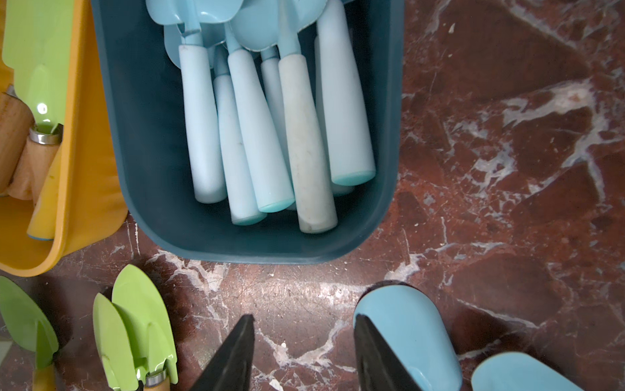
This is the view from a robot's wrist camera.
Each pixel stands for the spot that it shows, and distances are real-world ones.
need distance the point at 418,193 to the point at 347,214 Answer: 6.7 centimeters or so.
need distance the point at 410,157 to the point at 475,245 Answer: 8.0 centimeters or so.
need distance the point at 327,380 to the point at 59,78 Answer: 33.0 centimeters or so.
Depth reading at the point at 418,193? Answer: Somewhere near 17.6 centimeters.
